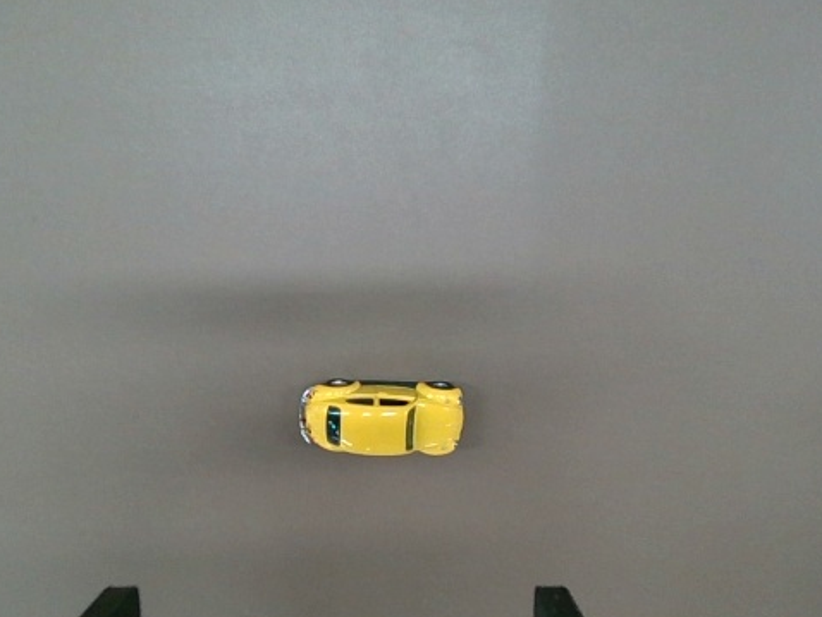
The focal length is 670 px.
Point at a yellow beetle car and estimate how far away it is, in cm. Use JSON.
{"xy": [348, 416], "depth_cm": 42.4}
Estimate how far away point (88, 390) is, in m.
0.449
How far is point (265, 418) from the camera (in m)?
0.459
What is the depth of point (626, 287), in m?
0.443
